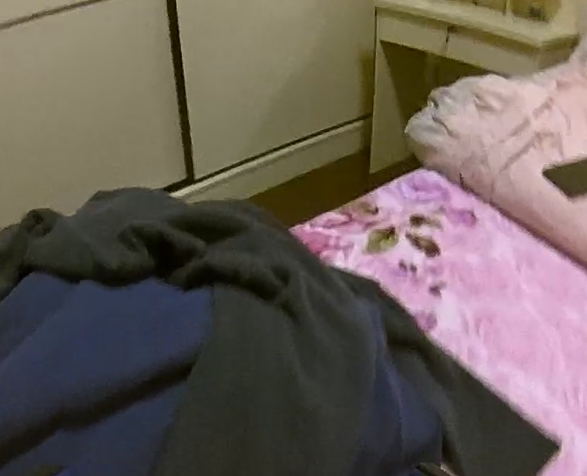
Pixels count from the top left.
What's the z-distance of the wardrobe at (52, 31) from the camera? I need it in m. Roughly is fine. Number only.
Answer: 1.38
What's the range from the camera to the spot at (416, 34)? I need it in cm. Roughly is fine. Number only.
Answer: 184
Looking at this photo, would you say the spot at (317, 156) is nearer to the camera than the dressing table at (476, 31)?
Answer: No.
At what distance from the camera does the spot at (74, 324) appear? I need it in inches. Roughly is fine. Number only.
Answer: 16
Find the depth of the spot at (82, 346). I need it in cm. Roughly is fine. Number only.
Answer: 38
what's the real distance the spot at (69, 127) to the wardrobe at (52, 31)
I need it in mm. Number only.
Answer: 283
